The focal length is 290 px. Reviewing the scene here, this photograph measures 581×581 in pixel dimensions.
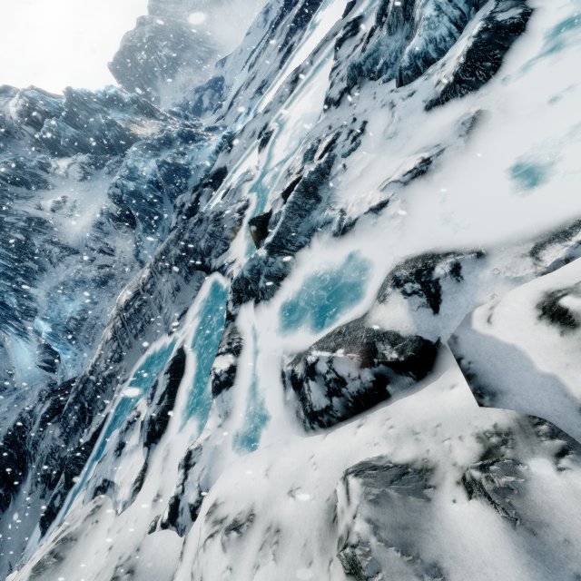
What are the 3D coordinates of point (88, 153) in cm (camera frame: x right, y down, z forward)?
(-2204, -1491, 3170)

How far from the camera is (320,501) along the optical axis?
291cm

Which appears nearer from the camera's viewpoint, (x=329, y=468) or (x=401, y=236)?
(x=329, y=468)

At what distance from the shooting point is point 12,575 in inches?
409

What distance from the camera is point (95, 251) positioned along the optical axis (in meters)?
23.8

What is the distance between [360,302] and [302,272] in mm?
1787

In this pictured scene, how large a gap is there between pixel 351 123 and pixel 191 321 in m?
7.45

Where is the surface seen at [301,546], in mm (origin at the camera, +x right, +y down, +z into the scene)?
(105, 2366, 2689)

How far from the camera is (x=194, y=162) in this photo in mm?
21906

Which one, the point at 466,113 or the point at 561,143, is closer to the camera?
the point at 561,143

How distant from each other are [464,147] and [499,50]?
1763mm

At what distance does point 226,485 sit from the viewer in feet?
14.6

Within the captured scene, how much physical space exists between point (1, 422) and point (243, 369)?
1291 inches

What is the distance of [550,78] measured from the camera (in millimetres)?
3932

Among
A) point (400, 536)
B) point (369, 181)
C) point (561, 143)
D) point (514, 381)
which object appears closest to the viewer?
point (400, 536)

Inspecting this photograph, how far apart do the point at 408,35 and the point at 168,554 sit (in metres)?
10.9

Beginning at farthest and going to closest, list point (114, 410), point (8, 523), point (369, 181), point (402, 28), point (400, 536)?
point (8, 523)
point (114, 410)
point (402, 28)
point (369, 181)
point (400, 536)

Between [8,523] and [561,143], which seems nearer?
[561,143]

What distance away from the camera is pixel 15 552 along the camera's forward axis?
36.8ft

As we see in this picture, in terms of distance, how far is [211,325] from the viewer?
28.2ft

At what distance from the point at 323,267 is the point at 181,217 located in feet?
49.3

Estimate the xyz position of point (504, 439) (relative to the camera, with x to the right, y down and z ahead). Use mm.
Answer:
(1486, 1038, 2020)

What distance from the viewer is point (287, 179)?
8.54 meters
